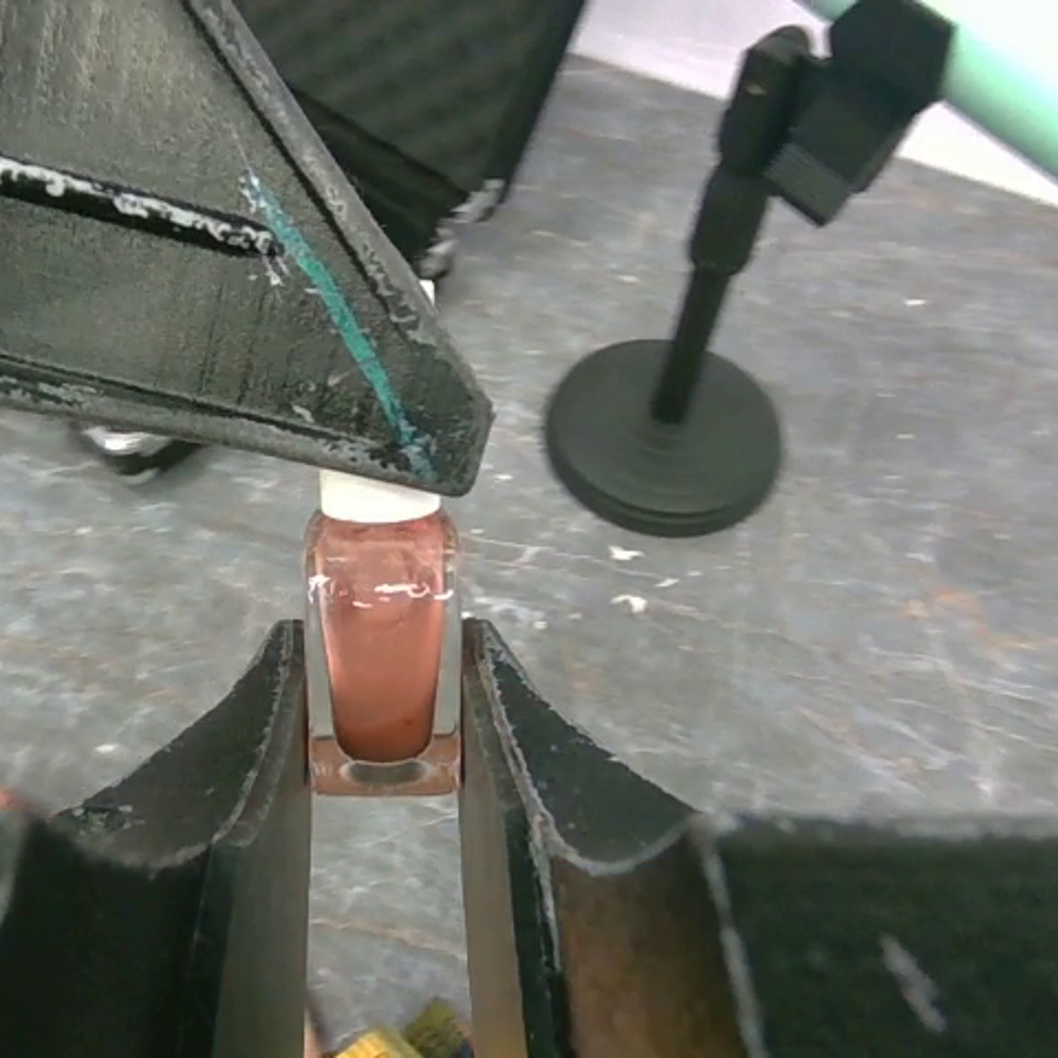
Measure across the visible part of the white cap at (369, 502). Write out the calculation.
Actual size ≈ 1.4 cm
Edges: (321, 493), (429, 514)
Size in pixels = √((429 - 321)² + (514 - 493)²) = 110 px
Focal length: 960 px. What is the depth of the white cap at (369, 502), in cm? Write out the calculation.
Distance = focal length · actual size / size in pixels = 960 · 1.4 / 110 = 12.2 cm
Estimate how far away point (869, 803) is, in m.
0.350
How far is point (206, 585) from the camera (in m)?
0.412
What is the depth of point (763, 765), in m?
0.359
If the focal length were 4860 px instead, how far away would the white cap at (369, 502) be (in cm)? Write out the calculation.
Distance = focal length · actual size / size in pixels = 4860 · 1.4 / 110 = 61.9 cm
